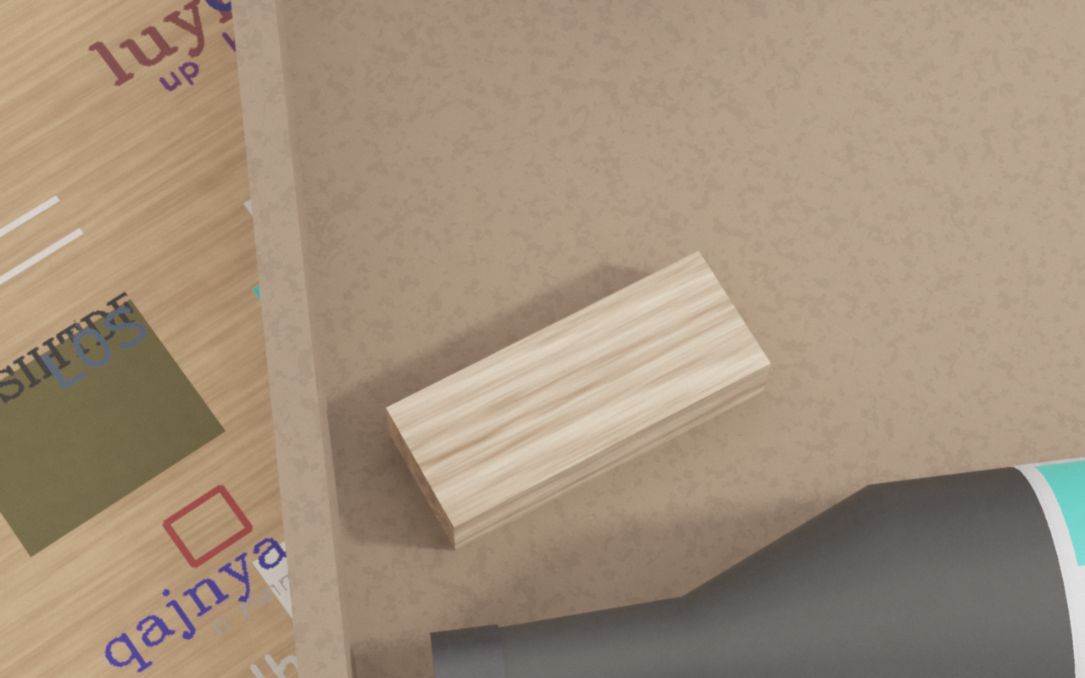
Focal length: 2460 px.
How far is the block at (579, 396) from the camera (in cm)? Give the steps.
Real size ~ 10.0 cm
Edges: (416, 481), (739, 314)
Apparent size = sqrt((739 - 416)**2 + (481 - 314)**2) = 364 px
Depth = focal length * real size / apparent size = 2460 * 10.0 / 364 = 67.6 cm
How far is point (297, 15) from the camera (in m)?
0.733
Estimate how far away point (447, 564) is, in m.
0.665
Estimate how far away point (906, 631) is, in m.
0.583
